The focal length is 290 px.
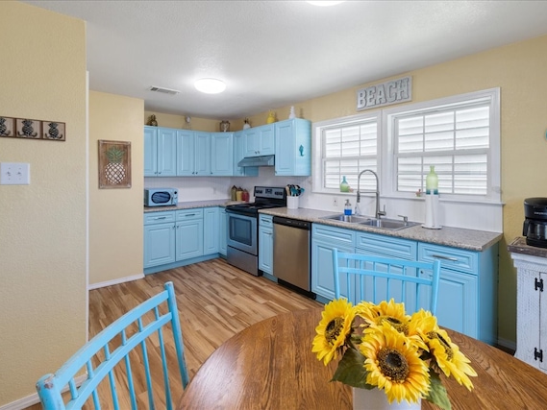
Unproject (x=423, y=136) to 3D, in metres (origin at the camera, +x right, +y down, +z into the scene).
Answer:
(1.45, -0.66, 2.90)

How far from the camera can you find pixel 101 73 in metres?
2.81

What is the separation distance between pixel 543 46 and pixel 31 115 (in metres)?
3.49

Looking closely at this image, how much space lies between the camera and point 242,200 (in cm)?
511

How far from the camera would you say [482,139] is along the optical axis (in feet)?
8.42

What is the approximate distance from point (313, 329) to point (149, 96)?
11.7 feet

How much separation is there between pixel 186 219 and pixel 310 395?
3.73 meters

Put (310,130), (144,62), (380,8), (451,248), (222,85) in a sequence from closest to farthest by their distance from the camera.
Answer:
(380,8) → (451,248) → (144,62) → (222,85) → (310,130)

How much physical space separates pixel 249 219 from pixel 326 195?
108 cm

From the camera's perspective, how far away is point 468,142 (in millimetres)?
2633

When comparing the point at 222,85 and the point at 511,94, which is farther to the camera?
the point at 222,85

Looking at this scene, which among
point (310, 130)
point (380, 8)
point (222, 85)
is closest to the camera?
point (380, 8)

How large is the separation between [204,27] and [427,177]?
223 cm

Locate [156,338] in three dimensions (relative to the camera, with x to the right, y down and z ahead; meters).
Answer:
(-0.99, 1.12, 2.41)

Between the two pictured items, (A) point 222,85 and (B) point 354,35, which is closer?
(B) point 354,35

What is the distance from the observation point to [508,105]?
7.79 feet

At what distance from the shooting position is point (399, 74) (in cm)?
296

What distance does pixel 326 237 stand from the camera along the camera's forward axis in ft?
9.96

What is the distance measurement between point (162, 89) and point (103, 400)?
3.03 meters

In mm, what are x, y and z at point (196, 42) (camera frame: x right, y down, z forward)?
(-597, -1254, 2233)

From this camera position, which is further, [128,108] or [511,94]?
[128,108]

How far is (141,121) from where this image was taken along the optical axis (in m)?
3.69

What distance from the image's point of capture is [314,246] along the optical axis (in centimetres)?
317
